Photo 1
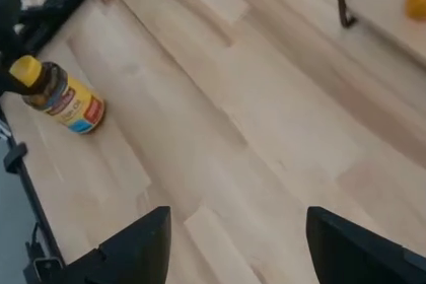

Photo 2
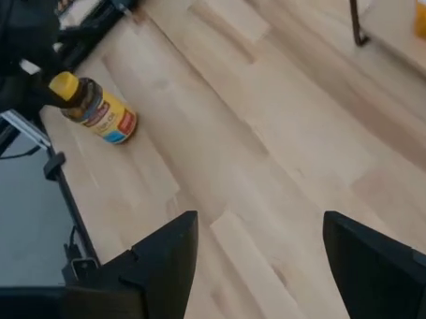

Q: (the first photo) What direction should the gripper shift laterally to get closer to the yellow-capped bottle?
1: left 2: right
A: 1
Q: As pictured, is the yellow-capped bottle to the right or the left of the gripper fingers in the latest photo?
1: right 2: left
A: 2
